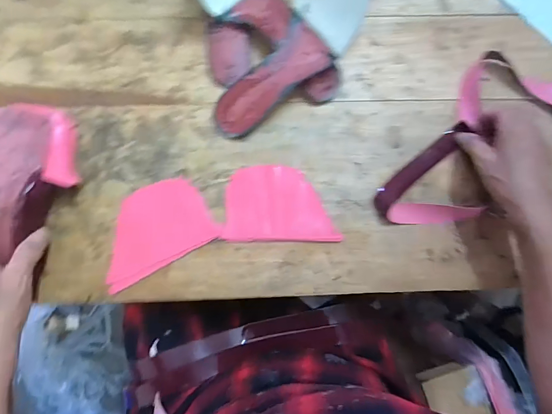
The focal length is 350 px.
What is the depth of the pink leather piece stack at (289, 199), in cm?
42.0
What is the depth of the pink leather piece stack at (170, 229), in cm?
41.1
